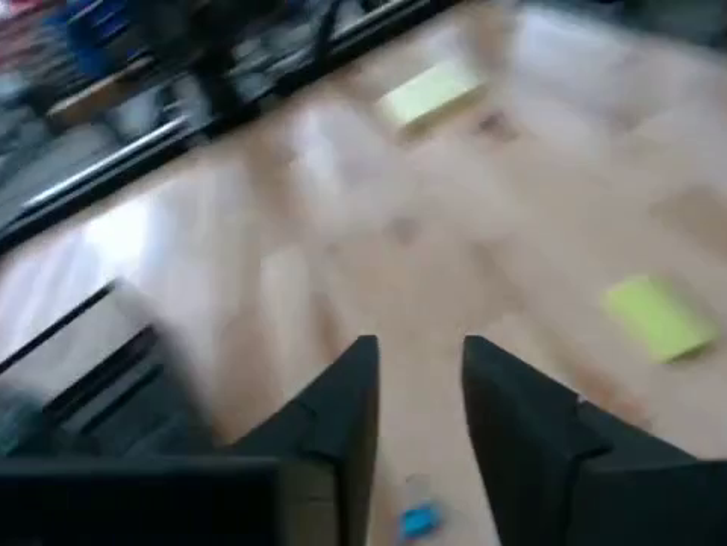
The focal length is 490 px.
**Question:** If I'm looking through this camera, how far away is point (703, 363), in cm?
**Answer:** Depth: 19.3cm.

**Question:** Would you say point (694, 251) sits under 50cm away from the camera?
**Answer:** Yep

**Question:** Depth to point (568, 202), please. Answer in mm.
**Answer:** That's 294mm.

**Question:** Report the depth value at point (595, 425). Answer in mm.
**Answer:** I'd estimate 65mm.

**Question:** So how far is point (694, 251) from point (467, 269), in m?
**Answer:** It's about 0.117m.

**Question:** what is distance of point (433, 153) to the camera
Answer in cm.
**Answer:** It's roughly 40.1cm from the lens.

